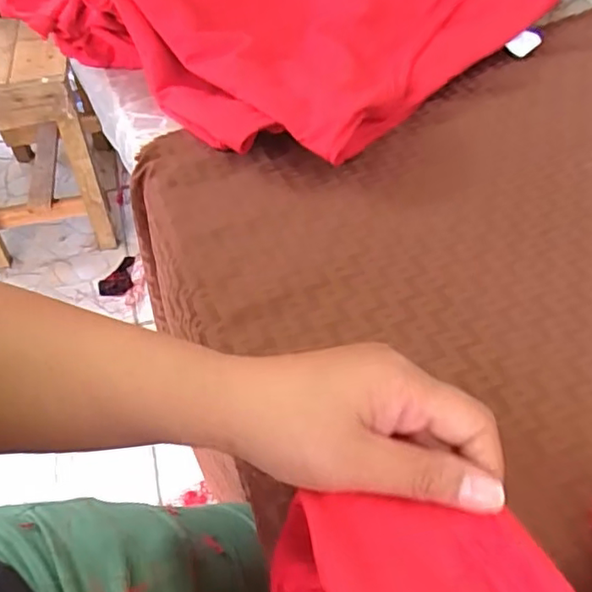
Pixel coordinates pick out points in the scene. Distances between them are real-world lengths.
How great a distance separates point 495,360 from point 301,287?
0.13 meters

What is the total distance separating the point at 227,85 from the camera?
0.49 meters

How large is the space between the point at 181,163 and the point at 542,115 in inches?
12.00

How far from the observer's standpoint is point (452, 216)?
0.44m

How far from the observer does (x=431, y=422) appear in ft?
0.79

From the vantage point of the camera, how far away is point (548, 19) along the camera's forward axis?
603 millimetres

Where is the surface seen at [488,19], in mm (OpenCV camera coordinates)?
(171, -252, 563)

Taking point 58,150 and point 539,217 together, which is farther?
point 58,150

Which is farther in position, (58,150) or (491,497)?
(58,150)

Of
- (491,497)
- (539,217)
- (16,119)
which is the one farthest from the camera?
(16,119)

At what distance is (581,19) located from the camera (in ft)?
1.99

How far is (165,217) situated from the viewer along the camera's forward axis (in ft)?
1.44

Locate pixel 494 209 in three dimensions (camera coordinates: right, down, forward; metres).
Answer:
(0.141, -0.063, 0.449)

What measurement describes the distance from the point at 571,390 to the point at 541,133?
0.24 meters

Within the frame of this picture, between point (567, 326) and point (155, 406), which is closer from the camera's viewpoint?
point (155, 406)

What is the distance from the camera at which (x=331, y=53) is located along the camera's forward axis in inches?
20.54

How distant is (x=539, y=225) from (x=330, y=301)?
0.533 feet

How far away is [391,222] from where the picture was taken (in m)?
0.44

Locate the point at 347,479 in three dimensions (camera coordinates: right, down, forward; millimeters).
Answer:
(19, 72, 237)

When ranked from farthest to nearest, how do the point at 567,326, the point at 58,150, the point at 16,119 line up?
the point at 58,150 > the point at 16,119 > the point at 567,326

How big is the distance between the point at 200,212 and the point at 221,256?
49mm

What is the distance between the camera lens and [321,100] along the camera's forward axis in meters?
0.48

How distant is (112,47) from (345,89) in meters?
0.25
